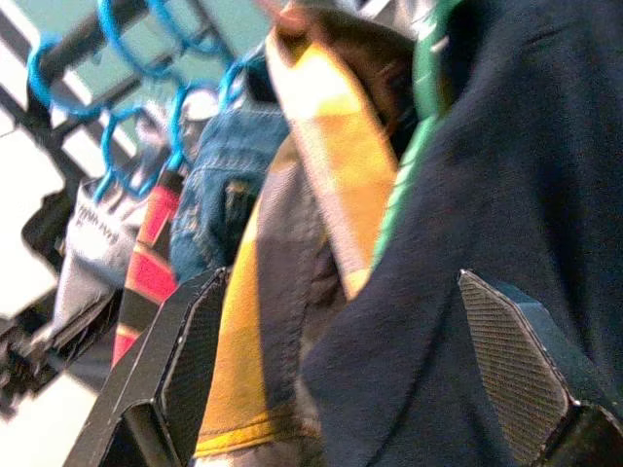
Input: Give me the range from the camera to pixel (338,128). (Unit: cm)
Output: 15.2
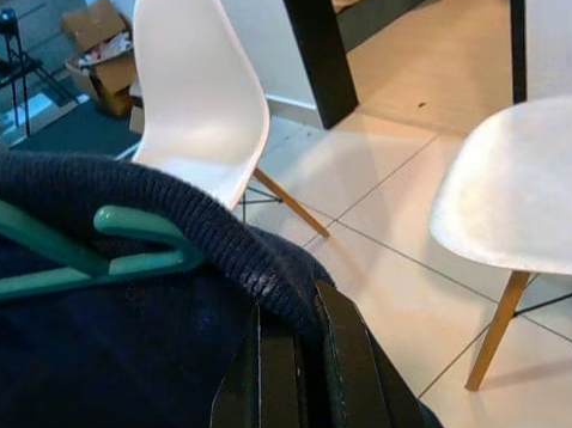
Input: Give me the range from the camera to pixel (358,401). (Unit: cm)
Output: 6.9
